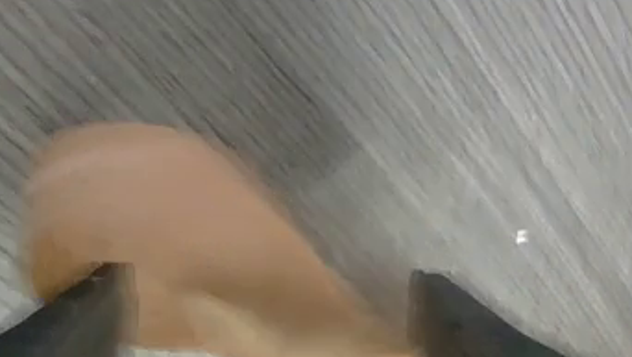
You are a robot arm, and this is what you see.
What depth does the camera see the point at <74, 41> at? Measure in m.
0.138 m
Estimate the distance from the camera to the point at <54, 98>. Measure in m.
0.142 m
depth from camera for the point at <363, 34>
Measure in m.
0.156 m
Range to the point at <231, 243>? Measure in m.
0.161 m
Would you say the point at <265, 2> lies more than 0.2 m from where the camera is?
No
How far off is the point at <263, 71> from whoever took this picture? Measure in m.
0.153 m
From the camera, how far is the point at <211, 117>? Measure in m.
0.154 m
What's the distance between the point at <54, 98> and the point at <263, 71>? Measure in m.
0.039 m
